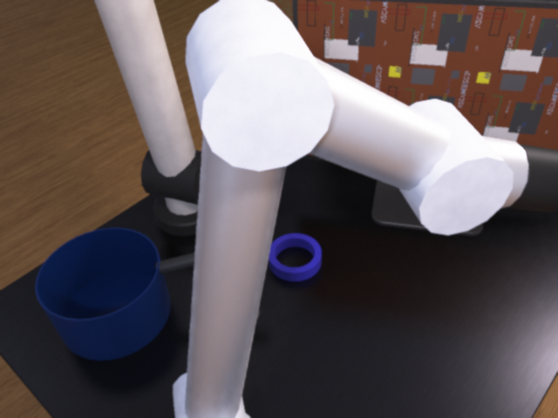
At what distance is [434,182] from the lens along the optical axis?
0.439 metres

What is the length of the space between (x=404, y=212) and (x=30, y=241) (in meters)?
1.852

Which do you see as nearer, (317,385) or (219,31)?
(219,31)

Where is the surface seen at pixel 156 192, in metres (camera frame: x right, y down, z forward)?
(-0.242, -0.032, 1.040)

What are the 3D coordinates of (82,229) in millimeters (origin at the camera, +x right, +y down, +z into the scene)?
(-887, 92, 2380)

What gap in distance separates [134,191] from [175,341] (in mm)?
1778

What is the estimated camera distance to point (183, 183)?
3.271 ft

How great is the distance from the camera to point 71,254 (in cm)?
93.4

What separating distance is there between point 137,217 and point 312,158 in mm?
394

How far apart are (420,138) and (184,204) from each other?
0.698m

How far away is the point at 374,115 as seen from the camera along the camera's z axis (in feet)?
1.309

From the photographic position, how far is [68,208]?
2.490 metres

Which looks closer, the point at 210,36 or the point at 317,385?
the point at 210,36

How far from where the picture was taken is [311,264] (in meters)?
0.977

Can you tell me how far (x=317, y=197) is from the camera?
115.0cm

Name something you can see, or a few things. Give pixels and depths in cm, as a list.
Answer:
- pot (106, 287): 98.3 cm

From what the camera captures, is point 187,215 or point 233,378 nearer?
point 233,378

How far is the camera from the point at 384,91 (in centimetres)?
96.2
